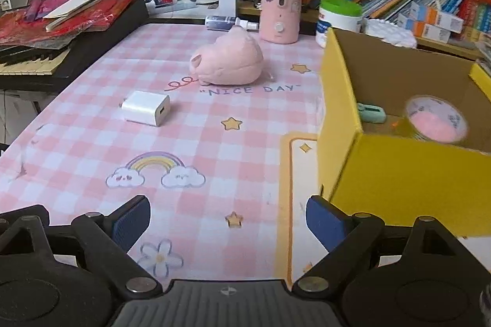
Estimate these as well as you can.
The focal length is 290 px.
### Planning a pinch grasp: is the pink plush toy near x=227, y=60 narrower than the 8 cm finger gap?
No.

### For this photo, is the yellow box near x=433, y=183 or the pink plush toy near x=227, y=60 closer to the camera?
yellow box

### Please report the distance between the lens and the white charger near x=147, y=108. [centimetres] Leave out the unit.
35.3

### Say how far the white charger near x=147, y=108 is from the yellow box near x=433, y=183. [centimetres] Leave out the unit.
31.7

